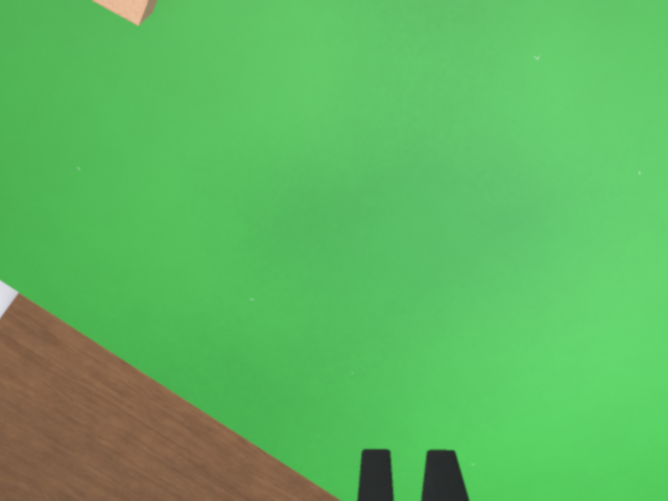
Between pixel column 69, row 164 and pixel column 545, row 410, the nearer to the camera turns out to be pixel column 69, row 164.
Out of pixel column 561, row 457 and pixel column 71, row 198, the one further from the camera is pixel column 561, row 457.
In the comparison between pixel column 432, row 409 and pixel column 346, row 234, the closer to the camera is pixel column 346, row 234.
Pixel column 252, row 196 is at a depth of 36.1 centimeters.
